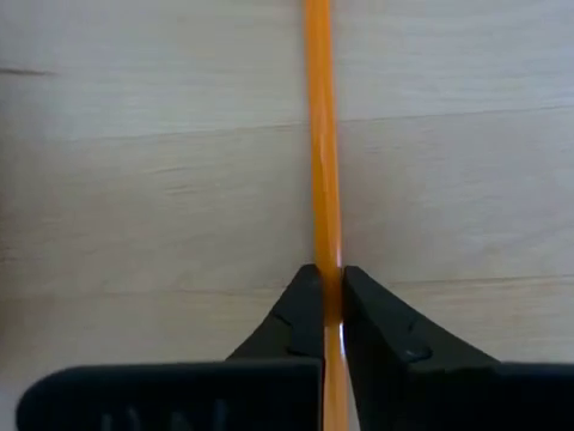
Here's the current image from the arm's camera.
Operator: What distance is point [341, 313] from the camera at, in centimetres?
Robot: 8.8 centimetres.
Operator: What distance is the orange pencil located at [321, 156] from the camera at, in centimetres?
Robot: 11.0 centimetres.
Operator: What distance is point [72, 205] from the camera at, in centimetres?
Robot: 11.9 centimetres.
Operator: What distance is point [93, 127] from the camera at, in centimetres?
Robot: 11.8 centimetres.
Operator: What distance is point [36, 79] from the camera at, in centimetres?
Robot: 11.9 centimetres.
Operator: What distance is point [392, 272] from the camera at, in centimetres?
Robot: 11.0 centimetres.
